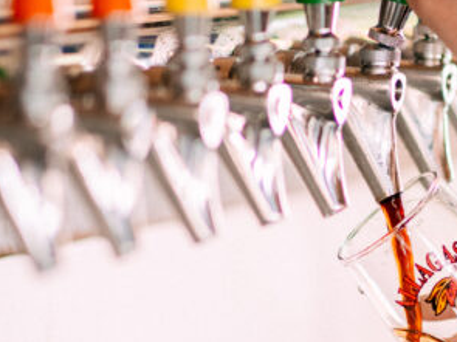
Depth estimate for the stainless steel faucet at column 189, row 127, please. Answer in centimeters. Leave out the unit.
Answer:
79.6
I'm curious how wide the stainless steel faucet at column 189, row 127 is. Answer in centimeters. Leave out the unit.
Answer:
3.4
